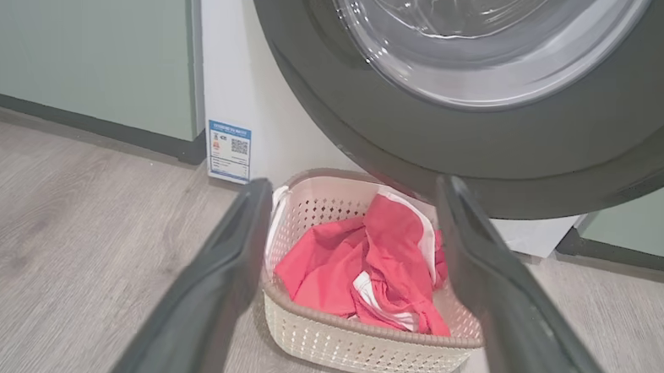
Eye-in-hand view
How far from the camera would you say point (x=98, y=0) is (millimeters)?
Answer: 576 millimetres.
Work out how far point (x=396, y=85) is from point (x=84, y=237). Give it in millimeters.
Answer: 524 millimetres.
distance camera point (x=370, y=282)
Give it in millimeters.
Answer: 548 millimetres.
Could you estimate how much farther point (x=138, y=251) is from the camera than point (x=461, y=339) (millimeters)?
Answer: 217 millimetres.
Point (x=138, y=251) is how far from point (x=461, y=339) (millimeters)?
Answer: 485 millimetres.
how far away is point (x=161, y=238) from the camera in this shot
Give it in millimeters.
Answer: 675 millimetres.
